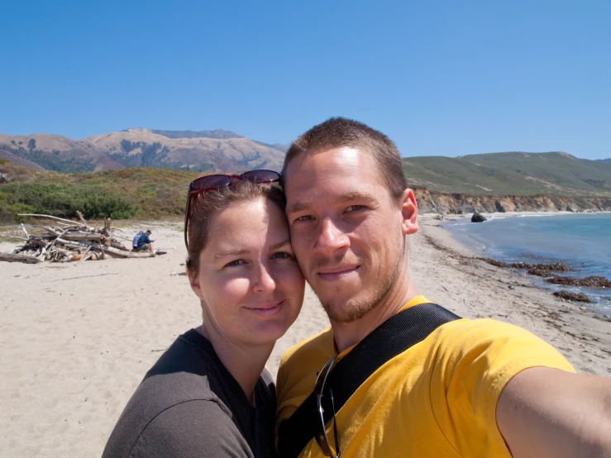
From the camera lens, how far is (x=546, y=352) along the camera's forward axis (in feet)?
3.28

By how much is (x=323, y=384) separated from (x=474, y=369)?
0.63 metres

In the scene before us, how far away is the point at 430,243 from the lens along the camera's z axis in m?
27.4

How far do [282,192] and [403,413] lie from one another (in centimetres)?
111

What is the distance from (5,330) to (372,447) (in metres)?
8.66

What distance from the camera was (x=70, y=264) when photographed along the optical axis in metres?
13.2

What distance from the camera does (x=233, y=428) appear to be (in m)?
1.24

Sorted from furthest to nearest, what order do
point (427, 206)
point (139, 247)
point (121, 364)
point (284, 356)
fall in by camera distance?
point (427, 206) → point (139, 247) → point (121, 364) → point (284, 356)

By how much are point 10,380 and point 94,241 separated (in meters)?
10.7

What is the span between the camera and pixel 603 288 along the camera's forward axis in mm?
13609

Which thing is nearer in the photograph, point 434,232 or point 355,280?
point 355,280

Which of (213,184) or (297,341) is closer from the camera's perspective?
(213,184)

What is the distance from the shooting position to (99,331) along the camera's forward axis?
285 inches

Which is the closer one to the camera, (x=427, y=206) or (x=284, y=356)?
(x=284, y=356)

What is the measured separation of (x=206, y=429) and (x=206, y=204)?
92cm

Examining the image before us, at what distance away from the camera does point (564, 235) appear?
115 feet

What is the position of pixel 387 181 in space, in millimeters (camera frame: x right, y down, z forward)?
(389, -226, 1756)

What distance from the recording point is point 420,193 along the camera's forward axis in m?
65.2

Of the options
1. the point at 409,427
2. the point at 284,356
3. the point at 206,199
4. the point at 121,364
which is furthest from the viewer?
the point at 121,364

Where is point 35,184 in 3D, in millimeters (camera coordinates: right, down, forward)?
(-21608, -3546, 29609)

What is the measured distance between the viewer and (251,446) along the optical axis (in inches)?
56.4

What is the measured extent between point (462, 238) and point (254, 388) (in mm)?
34151

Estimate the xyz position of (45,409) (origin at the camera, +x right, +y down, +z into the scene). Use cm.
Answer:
(-333, 231, 472)
